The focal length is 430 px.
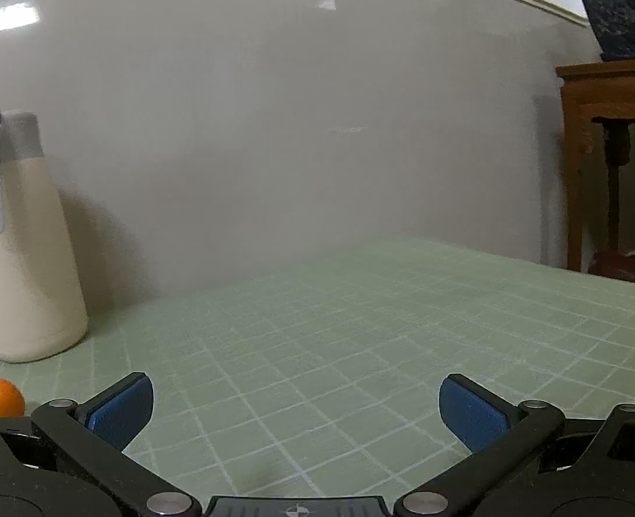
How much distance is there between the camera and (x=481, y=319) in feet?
1.225

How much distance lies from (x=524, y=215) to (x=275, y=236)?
59.1 centimetres

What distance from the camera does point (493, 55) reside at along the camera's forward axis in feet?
2.646

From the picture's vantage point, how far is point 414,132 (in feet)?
2.406

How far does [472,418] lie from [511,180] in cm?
87.5

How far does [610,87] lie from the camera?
672 mm

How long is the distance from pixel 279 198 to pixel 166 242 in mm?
177

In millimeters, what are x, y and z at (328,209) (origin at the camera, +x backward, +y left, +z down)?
(-674, -18, -76)

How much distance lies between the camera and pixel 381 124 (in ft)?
2.295

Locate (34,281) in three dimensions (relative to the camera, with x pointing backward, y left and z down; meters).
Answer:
(-0.366, 0.280, 0.022)

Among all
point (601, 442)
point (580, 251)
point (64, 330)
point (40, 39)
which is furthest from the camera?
point (580, 251)

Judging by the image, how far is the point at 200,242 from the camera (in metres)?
0.591

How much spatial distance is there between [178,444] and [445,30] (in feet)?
2.692

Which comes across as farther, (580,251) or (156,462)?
(580,251)

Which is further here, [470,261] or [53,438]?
[470,261]

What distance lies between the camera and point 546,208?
0.939 metres

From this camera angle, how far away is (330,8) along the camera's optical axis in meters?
0.632

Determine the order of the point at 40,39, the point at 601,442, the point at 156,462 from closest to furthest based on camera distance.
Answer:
the point at 601,442
the point at 156,462
the point at 40,39

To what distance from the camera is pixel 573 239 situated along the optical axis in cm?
84.9

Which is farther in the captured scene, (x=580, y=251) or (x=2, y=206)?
(x=580, y=251)

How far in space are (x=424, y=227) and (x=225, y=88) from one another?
41.5 centimetres

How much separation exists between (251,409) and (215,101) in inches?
17.64

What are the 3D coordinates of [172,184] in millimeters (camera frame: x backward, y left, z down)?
(-562, 195, -101)
